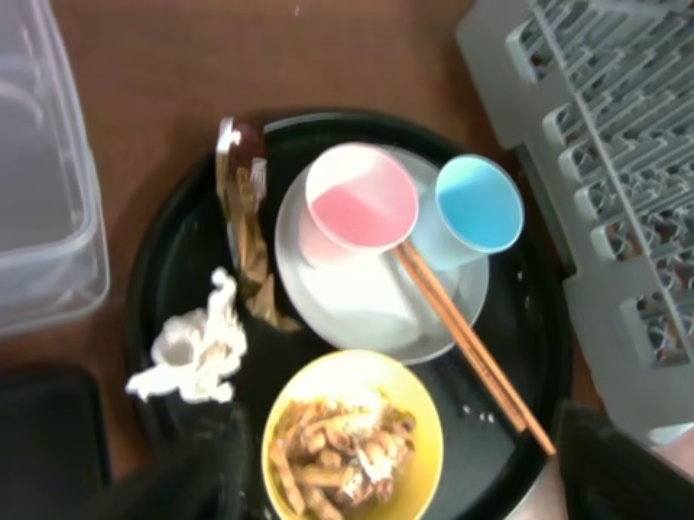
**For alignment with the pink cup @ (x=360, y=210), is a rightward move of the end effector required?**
No

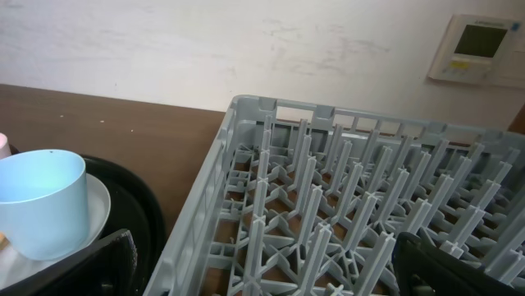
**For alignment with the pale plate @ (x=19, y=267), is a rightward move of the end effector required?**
No

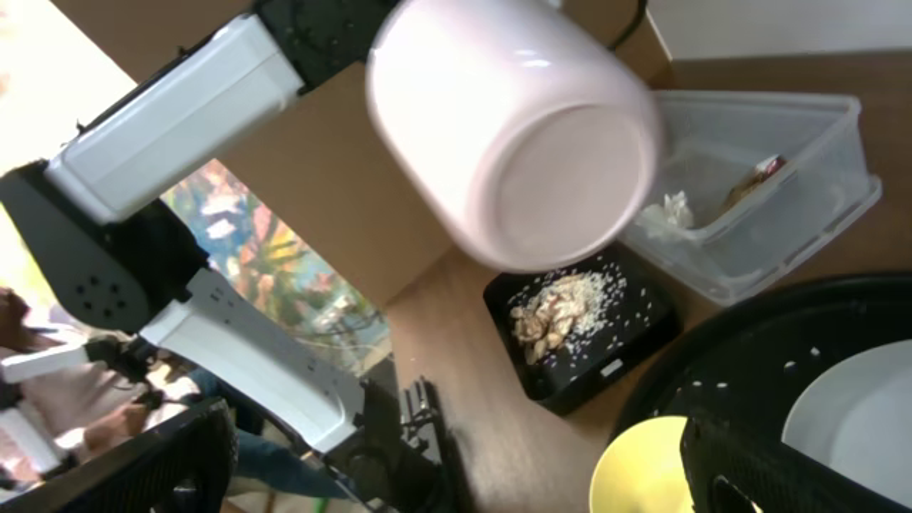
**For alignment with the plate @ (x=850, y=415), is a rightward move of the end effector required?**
Yes

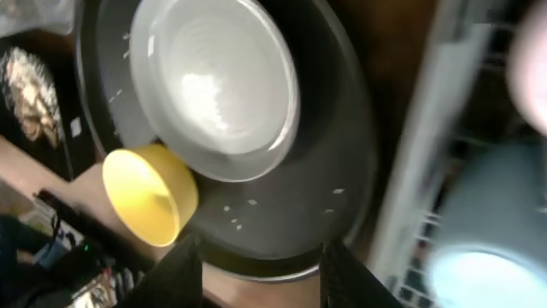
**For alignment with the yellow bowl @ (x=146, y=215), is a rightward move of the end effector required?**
No

